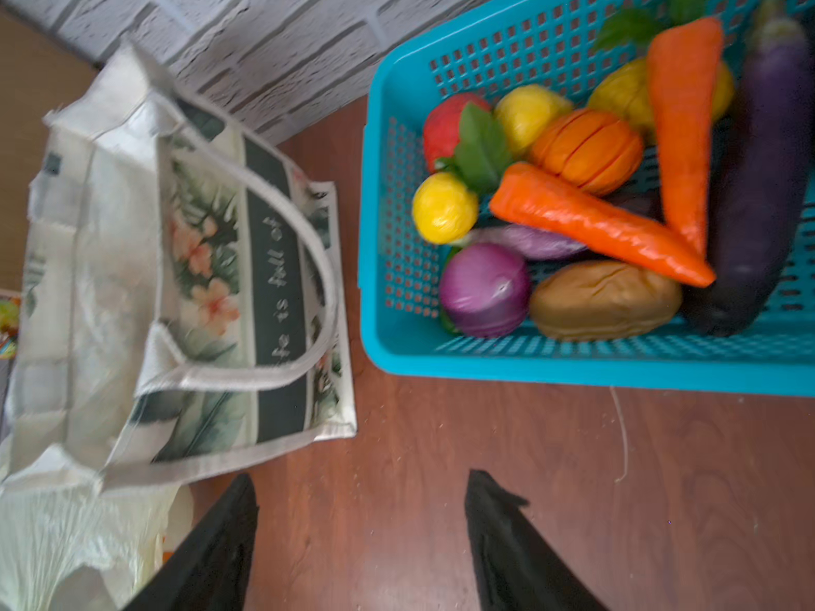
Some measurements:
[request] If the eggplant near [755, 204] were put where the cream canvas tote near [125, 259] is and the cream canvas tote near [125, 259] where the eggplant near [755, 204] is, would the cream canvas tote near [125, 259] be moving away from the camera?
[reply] No
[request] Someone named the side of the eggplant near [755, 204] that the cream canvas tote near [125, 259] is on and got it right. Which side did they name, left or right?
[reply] Left
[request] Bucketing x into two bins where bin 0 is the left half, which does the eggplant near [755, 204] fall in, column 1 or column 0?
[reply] Column 1
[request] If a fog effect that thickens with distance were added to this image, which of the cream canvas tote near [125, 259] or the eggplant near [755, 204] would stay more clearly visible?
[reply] The eggplant
